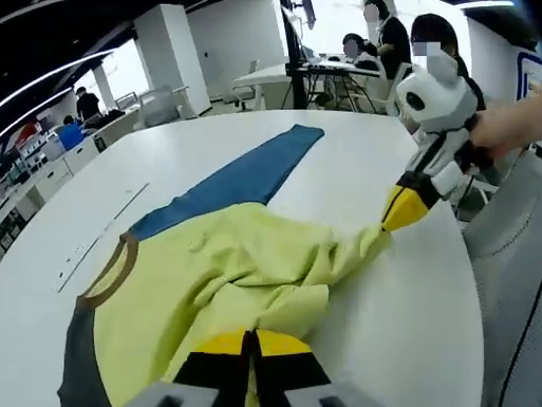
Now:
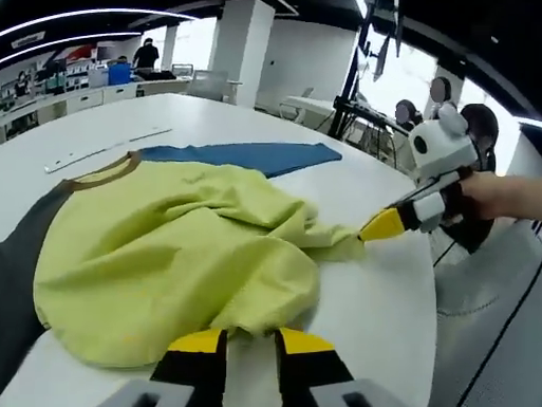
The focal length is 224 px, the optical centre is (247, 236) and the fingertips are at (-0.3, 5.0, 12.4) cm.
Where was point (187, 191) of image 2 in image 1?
[202, 270]
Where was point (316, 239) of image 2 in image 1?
[346, 267]
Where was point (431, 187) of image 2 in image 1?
[441, 151]
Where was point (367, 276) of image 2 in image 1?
[399, 265]
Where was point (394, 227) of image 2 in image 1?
[416, 210]
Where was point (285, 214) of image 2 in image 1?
[308, 260]
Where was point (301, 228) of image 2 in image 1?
[328, 267]
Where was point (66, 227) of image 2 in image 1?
[111, 351]
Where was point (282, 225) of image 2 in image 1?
[310, 273]
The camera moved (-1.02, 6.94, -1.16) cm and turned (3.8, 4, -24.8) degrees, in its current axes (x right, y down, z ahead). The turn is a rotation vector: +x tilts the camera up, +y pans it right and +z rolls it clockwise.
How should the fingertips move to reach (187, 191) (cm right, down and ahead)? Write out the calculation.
Match in image 1: (202, 270)
Lens distortion: small
With the camera's turn undone = (202, 270) rotated by (-3.8, -4, 24.8) degrees = (172, 260)
Parallax in y = 260 − 191 = 69 px
Pixels from centre = 260 − 236 = 24 px
Depth = (focal length × move down − pixels from centre × move ahead) ÷ parallax = (224 × 6.94 − 24 × (-1.16)) ÷ 69 = (1554.56 − (-27.84)) ÷ 69 = 1582.4 ÷ 69 = 22.9 cm
Right of the camera ≈ -6.4 cm
Down from the camera ≈ -4.7 cm
From the fingertips = (right, down, depth) − fingertips = (-6.4, -4.7, 22.9) − (-0.3, 5.0, 12.4) = (-6.1, -9.7, 10.5) cm
Would closing now pinch that exact spot? no
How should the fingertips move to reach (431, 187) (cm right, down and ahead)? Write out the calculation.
Match in image 1: (441, 151)
Lens distortion: too large to triangulate
Depth ≈ 17.4 cm
Right of the camera ≈ 19.6 cm
Down from the camera ≈ -5.2 cm
From the fingertips = (right, down, depth) − fingertips = (19.6, -5.2, 17.4) − (-0.3, 5.0, 12.4) = (19.9, -10.2, 5.0) cm
Would closing now pinch that exact spot? no
